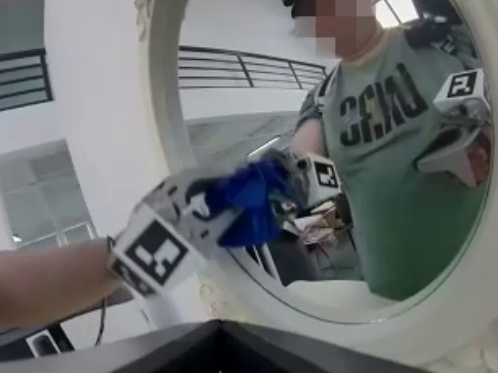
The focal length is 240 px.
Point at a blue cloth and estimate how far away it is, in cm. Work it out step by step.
Position in the image: (254, 186)
Endpoints: (240, 168), (264, 244)
Span in the image = sqrt((264 - 240)**2 + (244 - 168)**2) = 80 px
Actual span ~ 11.0 cm
Depth = focal length * actual span / span in the image = 240 * 11.0 / 80 = 33.0 cm
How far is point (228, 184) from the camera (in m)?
0.311
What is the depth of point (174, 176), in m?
0.299
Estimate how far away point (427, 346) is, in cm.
16.7
